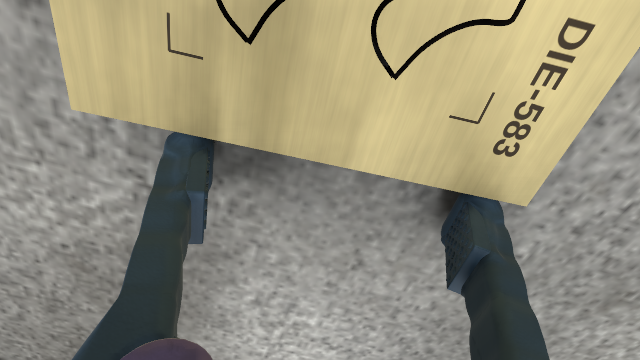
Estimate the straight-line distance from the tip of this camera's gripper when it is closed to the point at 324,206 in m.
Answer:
0.018

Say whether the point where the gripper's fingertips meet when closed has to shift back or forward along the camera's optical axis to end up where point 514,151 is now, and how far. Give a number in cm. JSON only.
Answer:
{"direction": "back", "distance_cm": 2.4}

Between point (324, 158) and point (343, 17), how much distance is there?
46 mm

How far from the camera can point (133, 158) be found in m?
0.139

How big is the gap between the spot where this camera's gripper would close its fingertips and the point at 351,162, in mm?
22

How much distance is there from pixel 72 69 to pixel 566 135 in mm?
164

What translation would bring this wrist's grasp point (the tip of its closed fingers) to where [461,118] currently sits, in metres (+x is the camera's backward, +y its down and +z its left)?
(0.030, -0.022, -0.041)

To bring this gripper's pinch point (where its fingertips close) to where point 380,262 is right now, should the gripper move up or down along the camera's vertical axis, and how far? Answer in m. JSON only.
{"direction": "down", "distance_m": 0.042}

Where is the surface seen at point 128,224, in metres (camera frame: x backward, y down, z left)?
(-0.160, 0.022, 0.096)

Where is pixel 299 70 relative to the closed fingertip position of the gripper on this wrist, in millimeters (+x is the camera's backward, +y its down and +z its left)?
(36, -36, 13)

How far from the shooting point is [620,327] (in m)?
0.189

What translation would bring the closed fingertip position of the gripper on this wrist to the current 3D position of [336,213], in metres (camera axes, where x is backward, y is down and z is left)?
(-0.016, 0.014, -0.001)

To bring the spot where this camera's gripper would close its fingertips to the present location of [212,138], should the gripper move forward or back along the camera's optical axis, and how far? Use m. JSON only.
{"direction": "back", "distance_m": 0.023}

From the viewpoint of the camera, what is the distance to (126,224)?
0.524ft

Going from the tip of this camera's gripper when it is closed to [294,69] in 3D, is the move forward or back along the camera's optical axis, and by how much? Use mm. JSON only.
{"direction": "back", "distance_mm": 36}

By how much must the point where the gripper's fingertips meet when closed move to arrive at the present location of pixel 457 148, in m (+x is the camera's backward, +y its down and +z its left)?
(0.024, -0.013, -0.042)

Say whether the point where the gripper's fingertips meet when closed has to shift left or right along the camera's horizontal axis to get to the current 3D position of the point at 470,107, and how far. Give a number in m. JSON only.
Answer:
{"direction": "right", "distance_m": 0.043}

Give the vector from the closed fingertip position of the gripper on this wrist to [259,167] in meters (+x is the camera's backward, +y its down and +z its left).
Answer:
(-0.004, -0.007, 0.033)

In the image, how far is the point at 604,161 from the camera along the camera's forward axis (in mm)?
132

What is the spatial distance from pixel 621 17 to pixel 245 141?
0.118 meters
